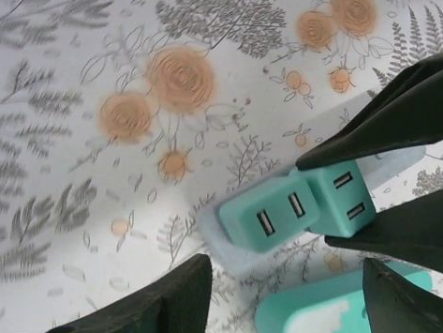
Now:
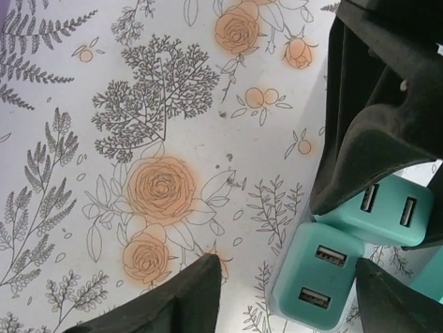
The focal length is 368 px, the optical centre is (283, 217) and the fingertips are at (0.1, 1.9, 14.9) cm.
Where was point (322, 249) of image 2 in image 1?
[293, 196]
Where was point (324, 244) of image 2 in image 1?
[297, 193]
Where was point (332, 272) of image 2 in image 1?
[289, 216]
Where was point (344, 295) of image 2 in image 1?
[286, 236]
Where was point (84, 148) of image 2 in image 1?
out of view
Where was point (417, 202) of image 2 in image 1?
[364, 210]
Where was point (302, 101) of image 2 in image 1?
[320, 110]
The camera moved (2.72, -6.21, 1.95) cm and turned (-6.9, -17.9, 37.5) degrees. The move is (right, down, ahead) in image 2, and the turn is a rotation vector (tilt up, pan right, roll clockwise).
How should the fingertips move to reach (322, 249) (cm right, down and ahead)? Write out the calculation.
In image 1: (293, 196)
Lens distortion: small
Without the rotation = (293, 196) rotated by (6.9, 17.9, -37.5) degrees = (374, 112)
Parallax in y = 112 - 249 = -137 px
Pixels from centre = 112 - 217 = -105 px
Depth = (focal length · move down - pixels from centre · move ahead) / parallax = (368 · (-6.21) - (-105) · 1.95) / (-137) = (-2285.28 - (-204.75)) / (-137) = -2080.53 / (-137) = 15.2 cm
Right of the camera = (x - centre x) · depth / focal length = (322 - 283) · 15.2 / 368 = 1.6 cm
Down from the camera = (y - centre y) · depth / focal length = (249 - 217) · 15.2 / 368 = 1.3 cm
From the fingertips = (right, down, depth) - fingertips = (1.6, 1.3, 15.2) - (0.1, 1.9, 14.9) = (1.5, -0.6, 0.3) cm
If I closed now, would that point be between the fingertips? maybe
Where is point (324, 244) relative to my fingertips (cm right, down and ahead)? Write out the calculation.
In image 1: (297, 193)
Lens distortion: small
Without the rotation = (297, 193) rotated by (6.9, 17.9, -37.5) degrees = (376, 106)
Parallax in y = 106 - 244 = -138 px
Pixels from centre = 106 - 217 = -111 px
Depth = (focal length · move down - pixels from centre · move ahead) / parallax = (368 · (-6.21) - (-111) · 1.95) / (-138) = (-2285.28 - (-216.45)) / (-138) = -2068.83 / (-138) = 15.0 cm
Right of the camera = (x - centre x) · depth / focal length = (324 - 283) · 15.0 / 368 = 1.7 cm
Down from the camera = (y - centre y) · depth / focal length = (244 - 217) · 15.0 / 368 = 1.1 cm
From the fingertips = (right, down, depth) - fingertips = (1.7, 1.1, 15.0) - (0.1, 1.9, 14.9) = (1.6, -0.8, 0.1) cm
If I closed now, would that point be between the fingertips? maybe
